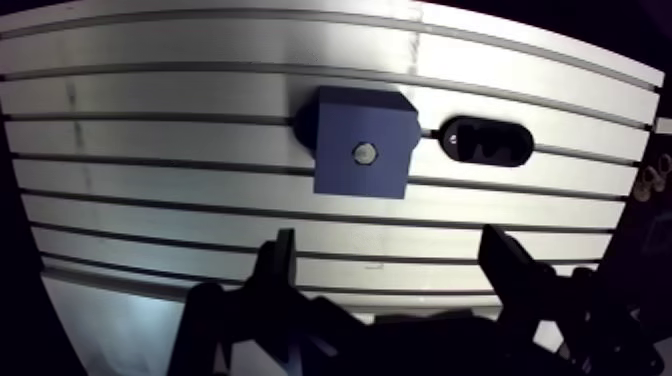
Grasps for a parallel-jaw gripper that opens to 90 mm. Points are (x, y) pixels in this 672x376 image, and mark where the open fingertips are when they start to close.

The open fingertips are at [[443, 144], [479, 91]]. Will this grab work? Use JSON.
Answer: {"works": false, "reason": "slips"}

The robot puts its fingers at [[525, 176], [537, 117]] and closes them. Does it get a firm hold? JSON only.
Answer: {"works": false, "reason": "slips"}

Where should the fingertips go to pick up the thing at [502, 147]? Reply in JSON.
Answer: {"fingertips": [[483, 171], [494, 117]]}

